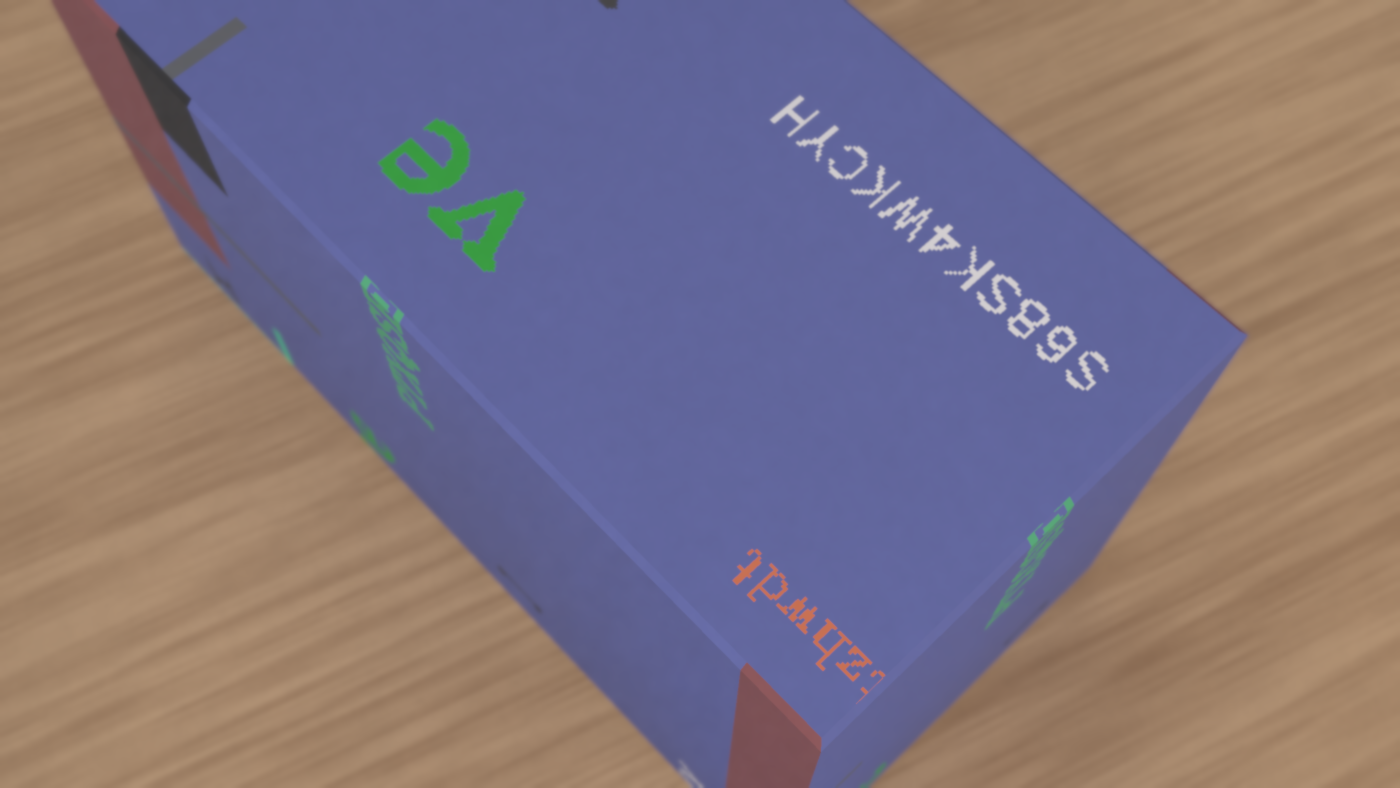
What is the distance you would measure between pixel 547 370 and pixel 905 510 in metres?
0.038

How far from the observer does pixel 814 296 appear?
176 mm

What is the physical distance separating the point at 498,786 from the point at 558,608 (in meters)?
0.030

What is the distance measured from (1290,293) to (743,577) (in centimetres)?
13.5

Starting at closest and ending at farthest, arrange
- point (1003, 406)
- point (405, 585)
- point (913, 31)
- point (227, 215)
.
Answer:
point (1003, 406)
point (227, 215)
point (405, 585)
point (913, 31)

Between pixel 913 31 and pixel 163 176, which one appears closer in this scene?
pixel 163 176

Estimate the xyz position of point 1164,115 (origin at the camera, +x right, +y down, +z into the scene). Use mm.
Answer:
(74, -45, 275)

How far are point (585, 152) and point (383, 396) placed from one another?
4.7 centimetres

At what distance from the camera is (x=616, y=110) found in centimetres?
18.5

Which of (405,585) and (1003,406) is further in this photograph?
(405,585)

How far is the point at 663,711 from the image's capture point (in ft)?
0.679

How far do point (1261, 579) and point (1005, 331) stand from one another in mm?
90

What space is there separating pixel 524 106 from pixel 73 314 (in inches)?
4.18

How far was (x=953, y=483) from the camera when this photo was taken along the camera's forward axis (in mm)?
168

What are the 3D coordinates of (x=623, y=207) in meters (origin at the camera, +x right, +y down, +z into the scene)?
(-0.008, -0.020, 0.180)

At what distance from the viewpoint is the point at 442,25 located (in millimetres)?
189

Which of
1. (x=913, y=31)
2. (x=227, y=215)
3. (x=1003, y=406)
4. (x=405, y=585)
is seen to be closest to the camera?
(x=1003, y=406)

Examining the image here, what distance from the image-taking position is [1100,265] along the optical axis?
17.8cm

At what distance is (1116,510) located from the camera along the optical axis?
0.683ft

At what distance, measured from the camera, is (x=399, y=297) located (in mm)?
175

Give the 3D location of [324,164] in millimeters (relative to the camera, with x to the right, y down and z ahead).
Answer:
(-40, -24, 182)

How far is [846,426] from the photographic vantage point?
6.69 inches
